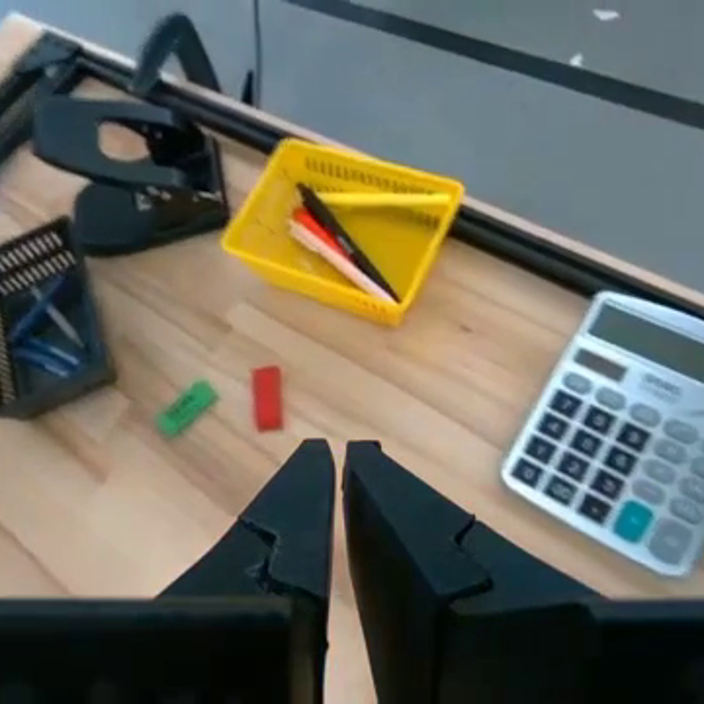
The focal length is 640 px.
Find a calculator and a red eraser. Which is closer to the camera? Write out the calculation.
Calculator: pixel (663, 397), depth ~ 39.3 cm
Red eraser: pixel (268, 378), depth ~ 48.6 cm
Comparison: 39.3 < 48.6
Answer: calculator
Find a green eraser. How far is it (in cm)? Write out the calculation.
Location: (198, 397)
Endpoints: (161, 431), (210, 386)
Size in pixels = sqrt((210 - 161)**2 + (431 - 386)**2) = 67 px
Actual size ~ 5.1 cm
Depth = focal length * actual size / size in pixels = 640 * 5.1 / 67 = 48.7 cm
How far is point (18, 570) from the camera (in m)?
0.47
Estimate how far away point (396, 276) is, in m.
0.50
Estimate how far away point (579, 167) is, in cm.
144.3
